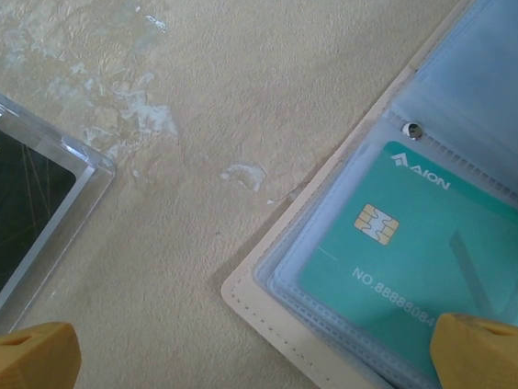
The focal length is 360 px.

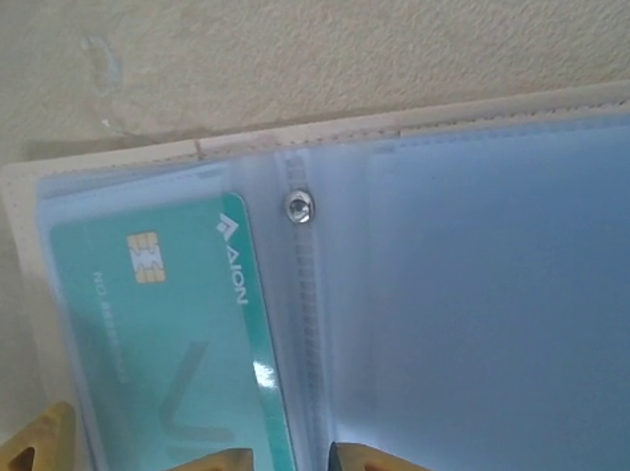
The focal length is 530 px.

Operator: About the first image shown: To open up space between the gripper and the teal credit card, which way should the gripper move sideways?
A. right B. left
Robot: B.
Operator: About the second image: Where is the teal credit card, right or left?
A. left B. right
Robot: A.
